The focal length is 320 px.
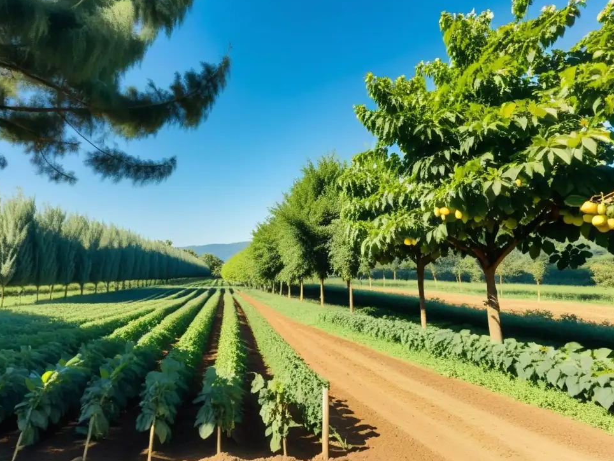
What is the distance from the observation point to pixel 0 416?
424cm

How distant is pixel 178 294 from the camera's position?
37737 mm

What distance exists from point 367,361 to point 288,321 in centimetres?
903

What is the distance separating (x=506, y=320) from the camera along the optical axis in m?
13.2

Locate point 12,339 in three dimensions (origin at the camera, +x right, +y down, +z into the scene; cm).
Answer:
(-789, 291, 850)

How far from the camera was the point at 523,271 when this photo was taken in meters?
55.2

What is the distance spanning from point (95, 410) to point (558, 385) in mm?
7383

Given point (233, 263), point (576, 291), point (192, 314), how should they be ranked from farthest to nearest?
point (233, 263) > point (576, 291) > point (192, 314)

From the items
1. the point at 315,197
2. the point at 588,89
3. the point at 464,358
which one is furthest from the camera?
the point at 315,197

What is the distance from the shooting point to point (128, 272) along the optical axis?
158 ft

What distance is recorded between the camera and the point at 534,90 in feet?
20.9

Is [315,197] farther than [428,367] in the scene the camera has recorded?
Yes

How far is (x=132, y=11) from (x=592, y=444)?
8.39 m

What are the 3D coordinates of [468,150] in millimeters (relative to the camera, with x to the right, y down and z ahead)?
(2883, -1425, 5786)

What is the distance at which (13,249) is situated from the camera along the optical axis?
23.9 m

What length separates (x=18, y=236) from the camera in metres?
24.3

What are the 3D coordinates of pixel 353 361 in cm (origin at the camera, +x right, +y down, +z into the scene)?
(130, 371, 918)

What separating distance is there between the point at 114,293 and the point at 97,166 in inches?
1623

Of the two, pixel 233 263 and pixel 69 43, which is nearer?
pixel 69 43

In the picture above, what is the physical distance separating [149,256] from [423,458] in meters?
66.1

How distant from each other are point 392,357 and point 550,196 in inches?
237

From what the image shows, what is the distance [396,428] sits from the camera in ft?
16.8

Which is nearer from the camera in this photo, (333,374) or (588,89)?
(588,89)
